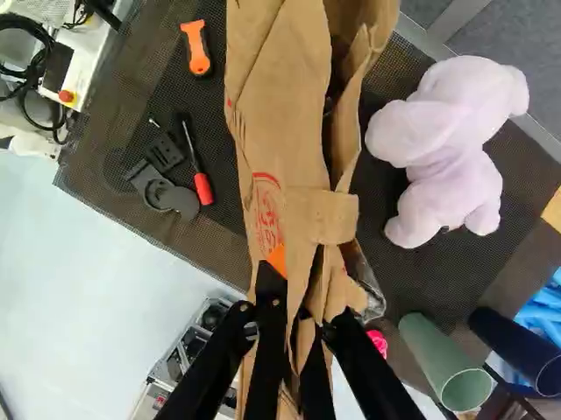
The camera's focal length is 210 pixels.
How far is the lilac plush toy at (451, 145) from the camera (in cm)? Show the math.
Real size: about 25.3 cm
Opposite edges: (437, 63), (467, 228)
Size in the image = sqrt((467 - 437)^2 + (228 - 63)^2) = 168 px
Depth = focal length * real size / size in the image = 210 * 25.3 / 168 = 31.6 cm
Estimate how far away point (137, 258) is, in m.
1.14
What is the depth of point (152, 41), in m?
0.40
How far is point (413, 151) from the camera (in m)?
0.31
